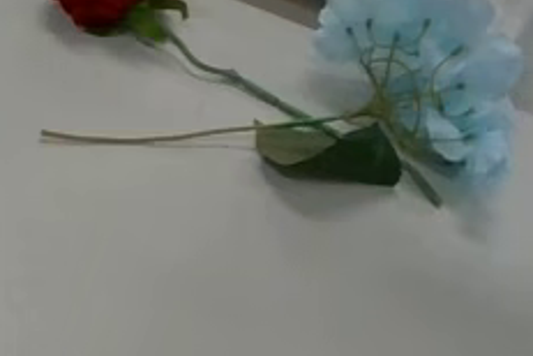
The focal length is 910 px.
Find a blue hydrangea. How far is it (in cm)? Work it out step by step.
Position in the image: (437, 70)
Endpoints: (323, 16), (510, 106)
Apparent size = √((510 − 323)² + (106 − 16)²) = 208 px
Real size ≈ 14.1 cm
Distance from the camera = focal length × real size / apparent size = 910 × 14.1 / 208 = 61.7 cm
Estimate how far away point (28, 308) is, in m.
0.459
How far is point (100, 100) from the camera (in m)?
0.584
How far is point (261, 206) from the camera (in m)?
0.549
